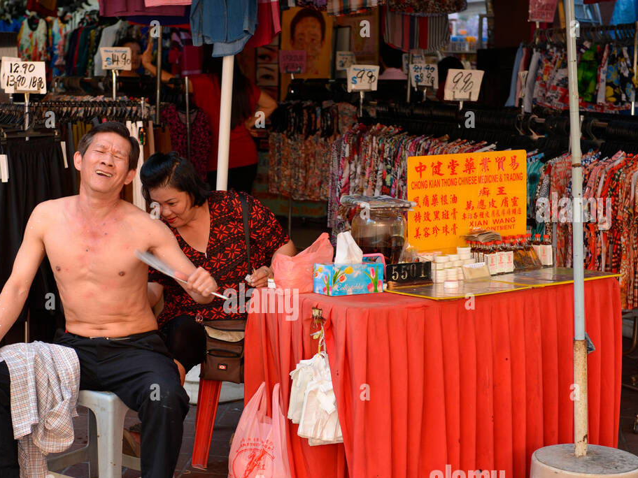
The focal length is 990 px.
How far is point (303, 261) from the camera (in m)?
4.527
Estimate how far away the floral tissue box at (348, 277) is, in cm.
440.6
